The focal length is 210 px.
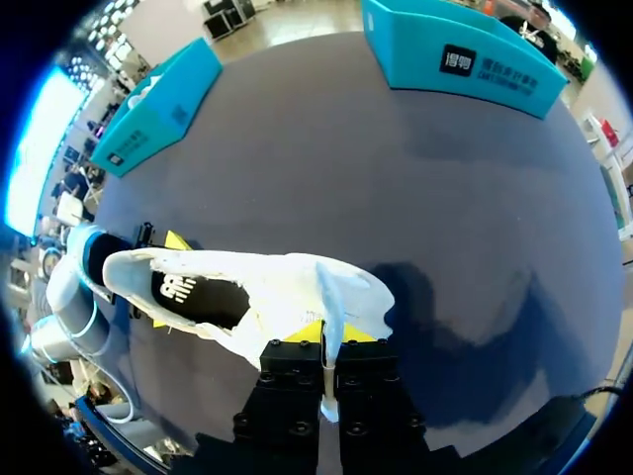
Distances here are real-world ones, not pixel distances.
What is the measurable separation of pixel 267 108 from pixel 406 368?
0.407 metres

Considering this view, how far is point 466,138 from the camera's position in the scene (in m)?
0.214

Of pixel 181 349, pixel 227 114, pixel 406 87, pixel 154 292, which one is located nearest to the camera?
pixel 154 292

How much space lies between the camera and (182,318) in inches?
6.90

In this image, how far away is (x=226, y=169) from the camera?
0.262 metres

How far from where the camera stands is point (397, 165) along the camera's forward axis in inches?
8.67

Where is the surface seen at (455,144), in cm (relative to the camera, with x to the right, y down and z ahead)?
(16.3, -12.9, 21.4)

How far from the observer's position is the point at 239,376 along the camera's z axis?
7.63 inches

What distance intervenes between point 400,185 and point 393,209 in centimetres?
3.0

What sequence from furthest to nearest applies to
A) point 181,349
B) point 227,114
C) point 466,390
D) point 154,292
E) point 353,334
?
point 227,114 → point 181,349 → point 154,292 → point 466,390 → point 353,334

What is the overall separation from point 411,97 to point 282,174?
0.229 metres

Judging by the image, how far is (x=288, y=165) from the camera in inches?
9.60

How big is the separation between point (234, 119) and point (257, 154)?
121mm

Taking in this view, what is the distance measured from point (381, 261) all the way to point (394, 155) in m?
0.127

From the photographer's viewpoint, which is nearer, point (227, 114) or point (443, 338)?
point (443, 338)

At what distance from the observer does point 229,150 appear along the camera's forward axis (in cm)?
27.1

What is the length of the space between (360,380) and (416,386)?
0.505ft

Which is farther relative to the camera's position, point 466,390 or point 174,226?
point 174,226

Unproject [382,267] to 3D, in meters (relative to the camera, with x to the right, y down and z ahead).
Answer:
(0.051, 0.024, 0.198)

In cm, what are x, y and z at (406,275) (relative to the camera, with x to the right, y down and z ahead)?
(7.4, 3.1, 19.3)

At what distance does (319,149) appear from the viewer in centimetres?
24.2

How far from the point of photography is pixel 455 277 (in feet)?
0.600

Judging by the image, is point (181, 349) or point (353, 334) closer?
point (353, 334)
